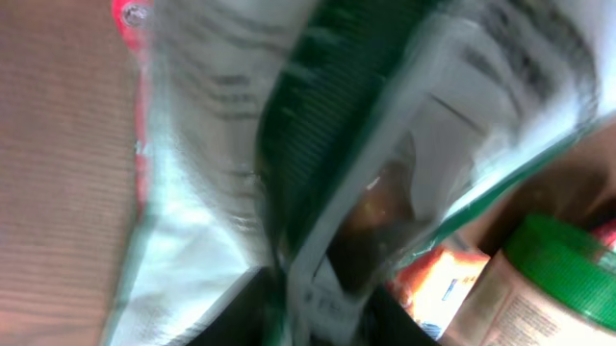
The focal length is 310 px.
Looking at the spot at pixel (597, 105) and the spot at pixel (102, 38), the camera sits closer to the spot at pixel (102, 38).
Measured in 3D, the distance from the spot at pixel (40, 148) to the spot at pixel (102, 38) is 60 millimeters.
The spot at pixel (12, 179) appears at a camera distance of 146 millimeters.
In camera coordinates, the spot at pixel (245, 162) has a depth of 153 millimeters.
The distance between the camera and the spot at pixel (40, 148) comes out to 141 millimeters.
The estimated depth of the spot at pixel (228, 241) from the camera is 170 millimeters.
